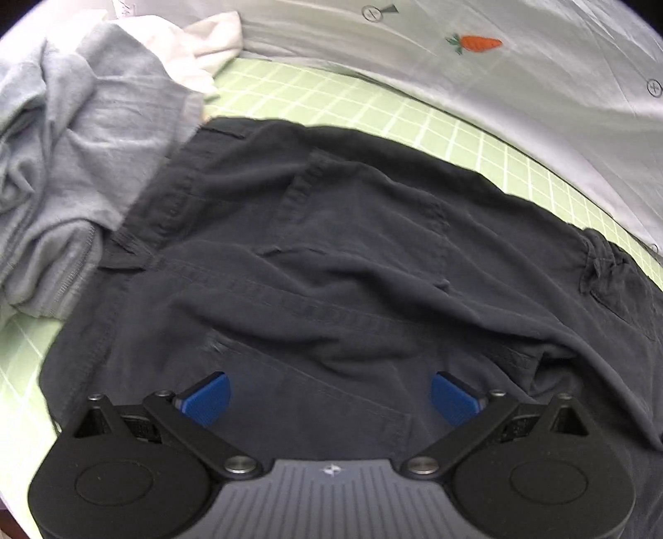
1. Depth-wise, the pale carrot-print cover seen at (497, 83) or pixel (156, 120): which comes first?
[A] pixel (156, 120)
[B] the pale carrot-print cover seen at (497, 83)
A
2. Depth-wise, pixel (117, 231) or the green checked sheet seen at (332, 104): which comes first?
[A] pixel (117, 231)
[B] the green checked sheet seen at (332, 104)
A
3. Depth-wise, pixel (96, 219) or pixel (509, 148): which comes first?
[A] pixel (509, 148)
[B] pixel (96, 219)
B
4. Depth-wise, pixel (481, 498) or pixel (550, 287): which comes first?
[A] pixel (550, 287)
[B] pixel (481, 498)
B
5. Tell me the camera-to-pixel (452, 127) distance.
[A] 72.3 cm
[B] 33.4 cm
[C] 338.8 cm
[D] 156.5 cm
B
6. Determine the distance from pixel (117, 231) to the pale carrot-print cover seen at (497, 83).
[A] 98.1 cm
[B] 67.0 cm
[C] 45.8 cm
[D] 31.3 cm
C
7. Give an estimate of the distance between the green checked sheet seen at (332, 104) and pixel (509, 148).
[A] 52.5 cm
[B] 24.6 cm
B
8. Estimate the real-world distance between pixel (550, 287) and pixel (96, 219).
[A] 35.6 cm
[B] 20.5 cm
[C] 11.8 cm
A
